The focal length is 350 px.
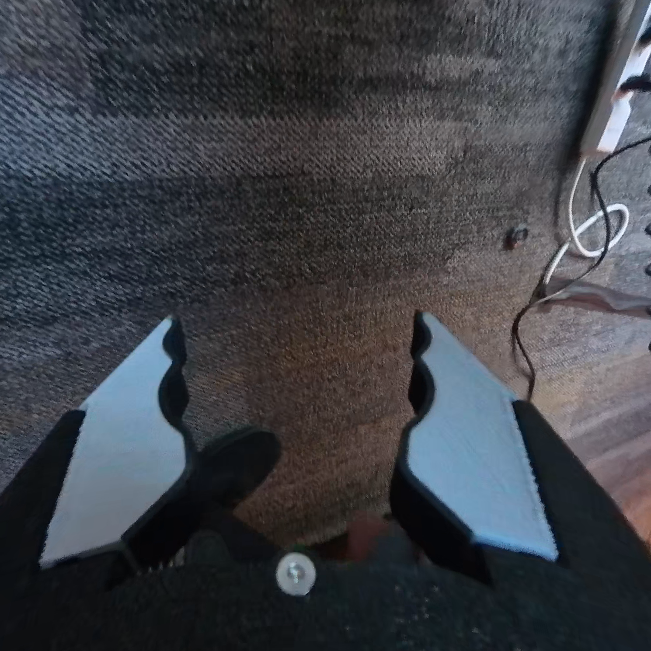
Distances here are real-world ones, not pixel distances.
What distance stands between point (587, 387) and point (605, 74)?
748 millimetres

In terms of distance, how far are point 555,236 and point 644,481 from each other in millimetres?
1439

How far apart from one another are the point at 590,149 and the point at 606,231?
8.33 inches

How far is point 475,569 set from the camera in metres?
0.060

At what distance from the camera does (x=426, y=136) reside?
0.541 metres

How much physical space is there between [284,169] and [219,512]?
46.8 cm

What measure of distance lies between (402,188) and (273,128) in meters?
0.212

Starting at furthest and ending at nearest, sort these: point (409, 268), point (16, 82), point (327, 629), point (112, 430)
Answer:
point (409, 268)
point (16, 82)
point (112, 430)
point (327, 629)

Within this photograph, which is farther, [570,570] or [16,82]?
[16,82]

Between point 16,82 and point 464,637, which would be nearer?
point 464,637

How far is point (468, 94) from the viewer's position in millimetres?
552

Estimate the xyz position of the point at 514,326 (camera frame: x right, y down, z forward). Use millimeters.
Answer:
(400, 7, 791)

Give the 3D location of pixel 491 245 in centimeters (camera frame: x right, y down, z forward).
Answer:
(29.6, -14.1, 67.8)

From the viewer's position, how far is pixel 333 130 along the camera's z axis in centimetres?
47.6

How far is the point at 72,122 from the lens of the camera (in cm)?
34.9

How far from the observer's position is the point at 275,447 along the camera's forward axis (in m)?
0.590

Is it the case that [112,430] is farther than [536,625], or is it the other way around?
[112,430]

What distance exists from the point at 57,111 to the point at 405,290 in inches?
20.10

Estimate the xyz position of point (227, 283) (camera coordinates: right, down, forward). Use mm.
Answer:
(-135, -55, 474)

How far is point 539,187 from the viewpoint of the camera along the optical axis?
683mm

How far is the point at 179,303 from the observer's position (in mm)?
452

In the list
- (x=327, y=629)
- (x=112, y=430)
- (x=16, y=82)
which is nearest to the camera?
(x=327, y=629)

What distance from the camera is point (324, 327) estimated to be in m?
0.569
